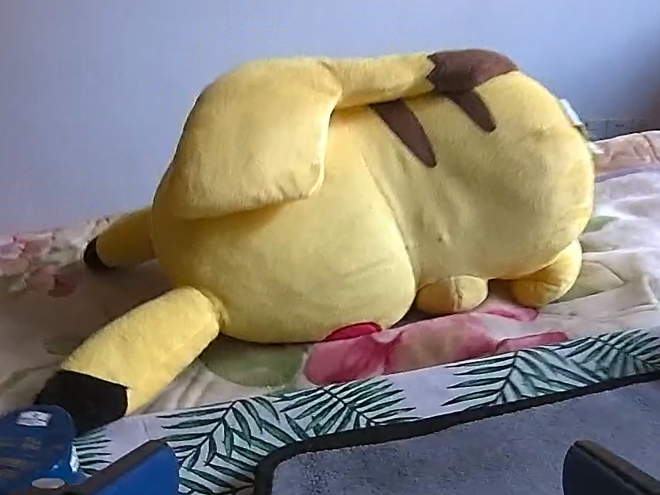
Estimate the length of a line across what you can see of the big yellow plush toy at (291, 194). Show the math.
Actual span ≈ 22.1 cm
Endpoints: (255, 62), (329, 333)
Span in pixels = √((329 - 255)² + (333 - 62)²) = 281 px
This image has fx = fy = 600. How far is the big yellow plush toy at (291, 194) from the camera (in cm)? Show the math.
Depth = focal length · actual span / span in pixels = 600 · 22.1 / 281 = 47.2 cm
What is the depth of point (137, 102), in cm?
132.7
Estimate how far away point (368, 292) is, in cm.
46.4
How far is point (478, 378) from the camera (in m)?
0.40
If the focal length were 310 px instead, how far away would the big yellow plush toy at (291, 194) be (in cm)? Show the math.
Depth = focal length · actual span / span in pixels = 310 · 22.1 / 281 = 24.4 cm
